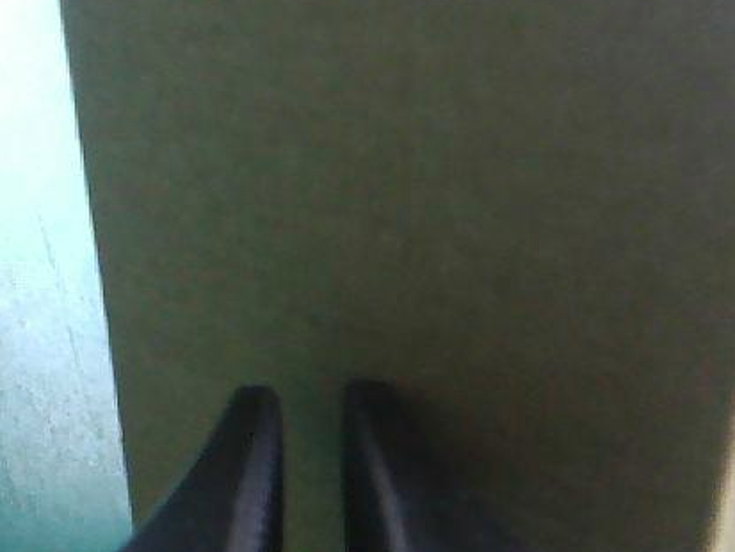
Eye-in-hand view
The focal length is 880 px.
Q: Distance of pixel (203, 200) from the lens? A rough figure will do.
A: The depth of pixel (203, 200) is 13 centimetres.
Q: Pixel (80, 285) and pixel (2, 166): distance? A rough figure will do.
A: Going straight from pixel (80, 285) to pixel (2, 166) covers 7 centimetres.
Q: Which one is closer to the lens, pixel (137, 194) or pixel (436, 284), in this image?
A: Out of pixel (137, 194) and pixel (436, 284), closest to the camera is pixel (436, 284).
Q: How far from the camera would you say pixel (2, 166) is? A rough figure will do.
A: The distance between the lens and pixel (2, 166) is 39 centimetres.
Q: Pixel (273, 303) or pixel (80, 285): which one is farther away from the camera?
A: Measured from the camera, the farther of pixel (273, 303) and pixel (80, 285) is pixel (80, 285).
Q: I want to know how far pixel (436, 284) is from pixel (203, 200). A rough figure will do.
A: Going straight from pixel (436, 284) to pixel (203, 200) covers 4 centimetres.
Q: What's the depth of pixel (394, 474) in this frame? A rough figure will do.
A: Along the camera's viewing axis, pixel (394, 474) is 9 centimetres out.
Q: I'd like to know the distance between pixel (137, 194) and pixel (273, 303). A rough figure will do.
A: Measured point to point, pixel (137, 194) and pixel (273, 303) are 3 centimetres apart.
